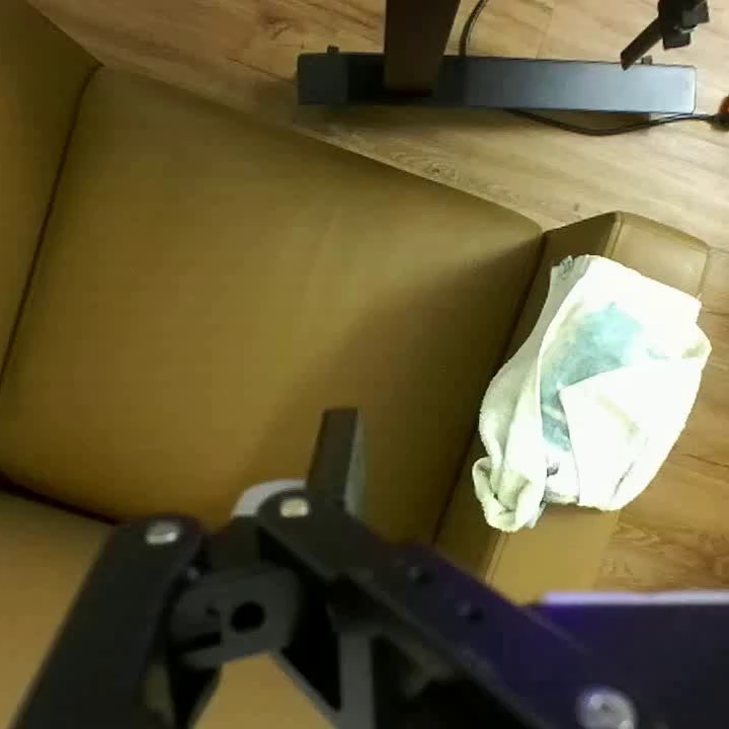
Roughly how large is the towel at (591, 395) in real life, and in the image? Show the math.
Actual span ~ 25.7 cm
Edges: (525, 528), (650, 279)
Span in pixels = sqrt((650 - 525)**2 + (528 - 279)**2) = 279 px
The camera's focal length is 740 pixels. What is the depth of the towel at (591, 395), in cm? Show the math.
Distance = focal length * actual span / span in pixels = 740 * 25.7 / 279 = 68.2 cm
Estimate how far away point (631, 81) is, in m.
1.253
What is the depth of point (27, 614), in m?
0.740
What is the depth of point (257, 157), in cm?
85.0
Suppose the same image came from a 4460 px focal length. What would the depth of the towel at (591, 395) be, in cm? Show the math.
Distance = focal length * actual span / span in pixels = 4460 * 25.7 / 279 = 410.8 cm
